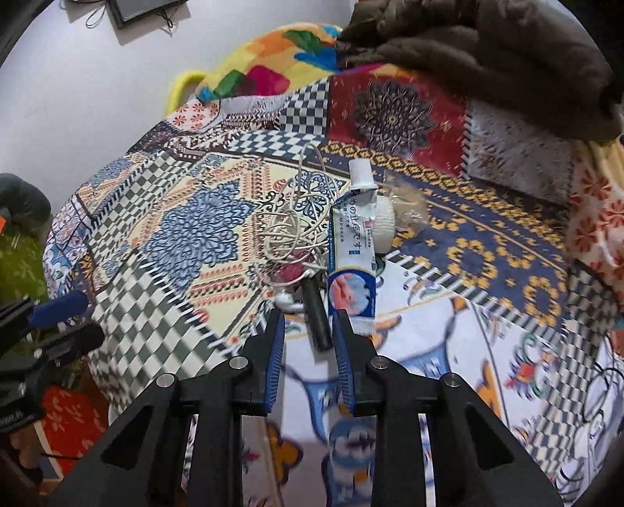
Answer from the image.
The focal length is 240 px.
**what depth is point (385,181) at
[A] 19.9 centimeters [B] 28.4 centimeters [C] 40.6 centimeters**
A

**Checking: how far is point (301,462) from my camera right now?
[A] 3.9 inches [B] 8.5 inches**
A

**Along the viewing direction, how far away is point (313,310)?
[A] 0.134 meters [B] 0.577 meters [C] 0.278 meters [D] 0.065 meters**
A

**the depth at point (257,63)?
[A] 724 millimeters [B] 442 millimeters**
B

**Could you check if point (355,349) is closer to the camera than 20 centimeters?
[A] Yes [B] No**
A

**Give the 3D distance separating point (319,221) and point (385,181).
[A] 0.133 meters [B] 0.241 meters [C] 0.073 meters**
C

